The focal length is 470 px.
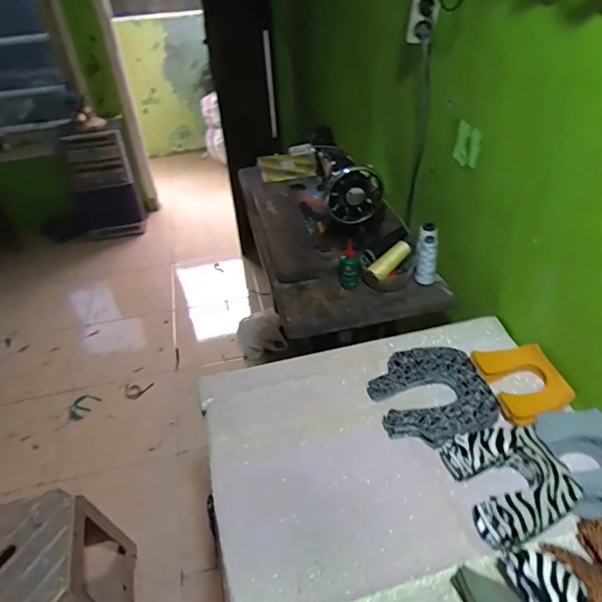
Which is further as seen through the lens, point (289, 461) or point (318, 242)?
point (318, 242)

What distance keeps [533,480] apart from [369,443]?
243 mm

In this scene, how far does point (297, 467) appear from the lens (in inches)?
29.10

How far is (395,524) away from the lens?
2.171 ft

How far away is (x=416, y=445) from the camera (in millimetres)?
754

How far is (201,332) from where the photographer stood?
7.282 feet

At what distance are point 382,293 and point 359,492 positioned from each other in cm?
49.8

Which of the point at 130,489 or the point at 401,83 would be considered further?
the point at 130,489

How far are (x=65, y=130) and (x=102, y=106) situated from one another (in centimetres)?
41.2

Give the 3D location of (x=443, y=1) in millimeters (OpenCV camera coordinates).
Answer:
(279, -585, 933)

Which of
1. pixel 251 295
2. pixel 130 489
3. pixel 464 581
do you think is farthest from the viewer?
pixel 251 295

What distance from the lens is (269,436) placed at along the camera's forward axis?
783 millimetres

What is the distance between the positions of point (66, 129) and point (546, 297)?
2525mm

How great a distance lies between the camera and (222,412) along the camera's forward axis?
819 millimetres

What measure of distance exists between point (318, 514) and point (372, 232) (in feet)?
2.257

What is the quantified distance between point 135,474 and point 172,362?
0.519 metres

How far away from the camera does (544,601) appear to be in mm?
534

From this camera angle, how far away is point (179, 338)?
2050 millimetres

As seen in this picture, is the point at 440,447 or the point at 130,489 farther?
the point at 130,489

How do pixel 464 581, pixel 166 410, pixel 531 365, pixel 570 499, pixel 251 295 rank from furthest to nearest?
pixel 251 295 > pixel 166 410 > pixel 531 365 > pixel 570 499 > pixel 464 581

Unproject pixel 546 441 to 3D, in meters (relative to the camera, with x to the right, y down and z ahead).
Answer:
(0.375, 0.215, 0.721)

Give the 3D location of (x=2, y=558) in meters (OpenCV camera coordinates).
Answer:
(-0.598, 0.516, 0.951)

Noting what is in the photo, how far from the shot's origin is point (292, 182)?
1.505 m
